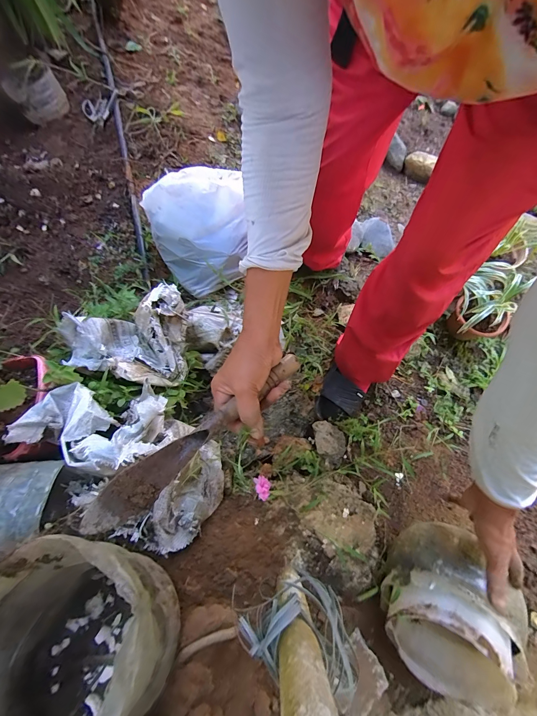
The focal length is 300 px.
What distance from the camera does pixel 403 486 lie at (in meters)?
0.667

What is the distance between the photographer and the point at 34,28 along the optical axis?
1.196 metres

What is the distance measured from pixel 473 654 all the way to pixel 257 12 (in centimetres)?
81.6

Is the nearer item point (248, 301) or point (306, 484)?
point (248, 301)

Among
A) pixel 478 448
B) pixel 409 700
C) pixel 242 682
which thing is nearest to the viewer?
pixel 478 448

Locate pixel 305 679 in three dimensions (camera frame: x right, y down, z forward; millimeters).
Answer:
(29, 255, 240)

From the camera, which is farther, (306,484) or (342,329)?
(342,329)

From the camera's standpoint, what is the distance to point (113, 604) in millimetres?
459

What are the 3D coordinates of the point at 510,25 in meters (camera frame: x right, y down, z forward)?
(0.139, -0.191, 0.173)

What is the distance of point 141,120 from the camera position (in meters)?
1.089

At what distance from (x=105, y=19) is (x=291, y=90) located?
177.2cm

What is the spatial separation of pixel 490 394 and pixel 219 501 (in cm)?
49.3

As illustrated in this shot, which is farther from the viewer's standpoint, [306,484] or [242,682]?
[306,484]

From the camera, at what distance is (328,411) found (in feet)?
2.471

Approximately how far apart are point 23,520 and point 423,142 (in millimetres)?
1638

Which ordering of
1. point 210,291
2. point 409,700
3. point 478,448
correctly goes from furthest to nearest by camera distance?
point 210,291
point 409,700
point 478,448

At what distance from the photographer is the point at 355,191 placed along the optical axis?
0.580 meters

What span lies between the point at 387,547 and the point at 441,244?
0.558 meters

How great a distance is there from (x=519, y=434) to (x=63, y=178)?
126.2 cm

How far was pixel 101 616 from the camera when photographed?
44.9 centimetres

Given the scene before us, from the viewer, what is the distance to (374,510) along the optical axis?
2.037 feet

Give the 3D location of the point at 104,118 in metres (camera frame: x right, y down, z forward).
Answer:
(-0.604, -0.882, 1.111)

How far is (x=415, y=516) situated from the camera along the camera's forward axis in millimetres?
637
